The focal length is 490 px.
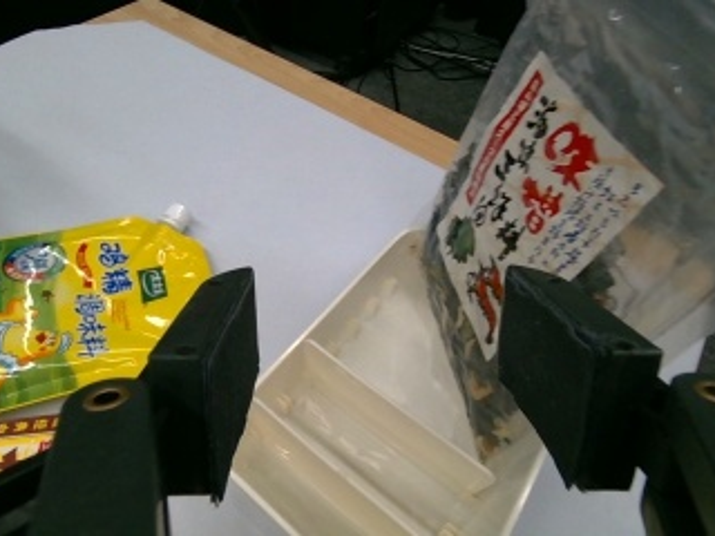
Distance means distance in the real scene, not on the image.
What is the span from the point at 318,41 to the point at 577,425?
1908 mm

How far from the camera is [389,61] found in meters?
1.92

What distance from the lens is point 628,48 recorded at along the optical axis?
186mm

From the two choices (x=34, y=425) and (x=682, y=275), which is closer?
(x=682, y=275)

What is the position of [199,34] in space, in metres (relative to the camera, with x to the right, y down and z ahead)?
(-0.211, -0.312, 0.638)

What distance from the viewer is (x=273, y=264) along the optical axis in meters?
0.40

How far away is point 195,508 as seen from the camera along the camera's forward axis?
282 mm

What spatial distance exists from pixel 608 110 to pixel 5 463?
350 millimetres

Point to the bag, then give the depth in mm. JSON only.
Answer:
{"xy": [590, 168], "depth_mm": 202}

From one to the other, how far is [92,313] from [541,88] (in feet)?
1.05

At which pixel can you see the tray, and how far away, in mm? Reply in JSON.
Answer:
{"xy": [389, 269], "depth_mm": 370}

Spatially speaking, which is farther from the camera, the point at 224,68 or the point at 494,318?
the point at 224,68

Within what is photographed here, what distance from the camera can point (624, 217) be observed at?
0.19 metres

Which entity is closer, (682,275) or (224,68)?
(682,275)

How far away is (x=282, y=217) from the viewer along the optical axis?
0.43m

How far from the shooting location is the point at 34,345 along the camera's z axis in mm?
313

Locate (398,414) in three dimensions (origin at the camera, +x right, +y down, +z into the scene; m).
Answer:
(0.023, 0.082, 0.274)

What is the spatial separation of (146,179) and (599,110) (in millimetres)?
383

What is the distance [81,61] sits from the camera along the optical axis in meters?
0.55
